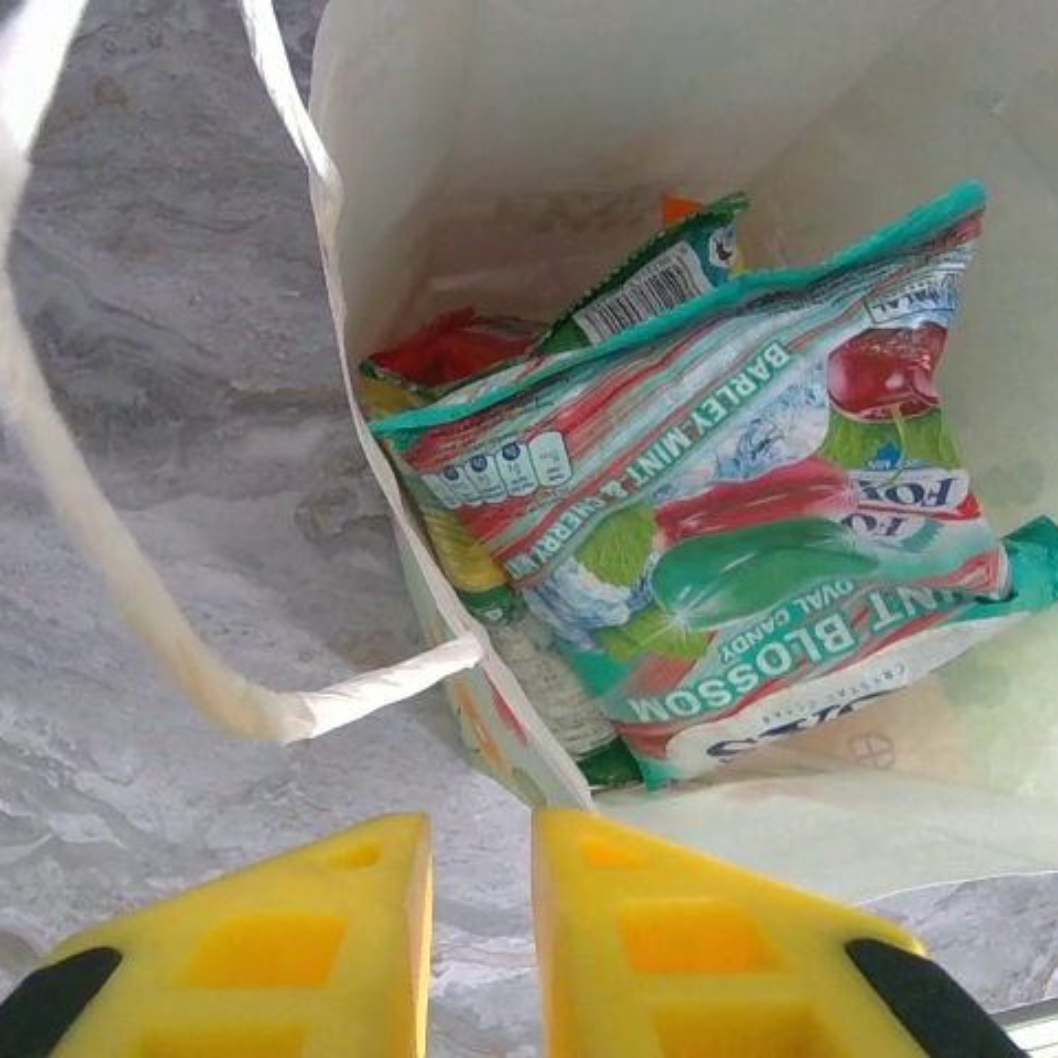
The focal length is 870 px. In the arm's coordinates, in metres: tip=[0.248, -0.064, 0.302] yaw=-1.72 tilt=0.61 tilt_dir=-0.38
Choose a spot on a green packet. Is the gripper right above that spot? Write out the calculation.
Green packet: pixel (691, 258)
Spot straight below the gripper: (372, 708)
Error right in the image ≈ 0.075 m
Error up in the image ≈ 0.125 m
Image right, in the arm's axes = (cos(yaw), sin(yaw)) = (cos(-1.72), sin(-1.72)) = (-0.149, -0.989)
Image up, in the arm's axes = (-sin(yaw), cos(yaw)) = (0.989, -0.149)
Move = error right × image right + error up × image up = 0.075 × (-0.149, -0.989) + 0.125 × (0.989, -0.149) = (0.112, -0.093) m
New position = tip + move = (0.248, -0.064) + (0.112, -0.093) = (0.360, -0.157) m
Length of the move = √(0.112² + (-0.093)²) = 0.146 m
Lined up (within 0.02 m)? 0.146 ≥ 0.02, so no
